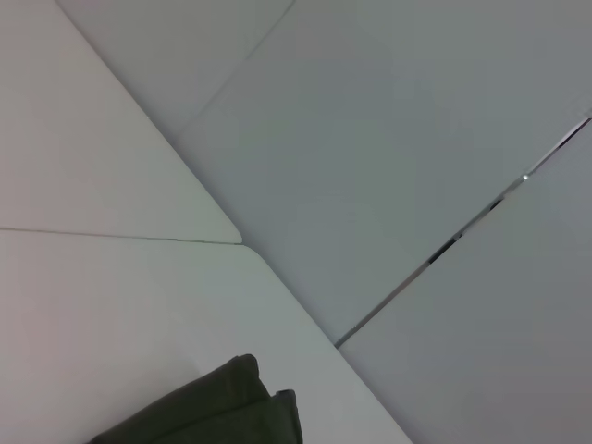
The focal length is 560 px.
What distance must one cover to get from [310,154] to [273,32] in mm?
179

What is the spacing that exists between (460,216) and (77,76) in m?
0.53

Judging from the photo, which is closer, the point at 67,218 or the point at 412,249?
the point at 67,218

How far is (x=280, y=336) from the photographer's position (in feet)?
2.04

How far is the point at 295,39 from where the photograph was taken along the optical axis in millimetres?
762

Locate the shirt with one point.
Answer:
(222, 408)

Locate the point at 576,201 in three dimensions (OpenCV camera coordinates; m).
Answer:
(0.310, -0.026, 0.615)

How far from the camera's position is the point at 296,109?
758mm

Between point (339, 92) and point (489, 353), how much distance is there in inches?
14.56

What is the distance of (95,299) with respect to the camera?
433mm

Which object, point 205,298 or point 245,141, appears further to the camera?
point 245,141

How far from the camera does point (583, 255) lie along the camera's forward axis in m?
0.61

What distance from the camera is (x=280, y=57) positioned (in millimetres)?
771

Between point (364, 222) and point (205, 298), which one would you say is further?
point (364, 222)

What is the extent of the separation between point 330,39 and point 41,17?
0.44m

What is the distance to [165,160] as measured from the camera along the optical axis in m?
0.77

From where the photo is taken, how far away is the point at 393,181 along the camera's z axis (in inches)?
27.54

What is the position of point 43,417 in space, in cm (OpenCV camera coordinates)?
(-13.8, 10.8, 31.9)
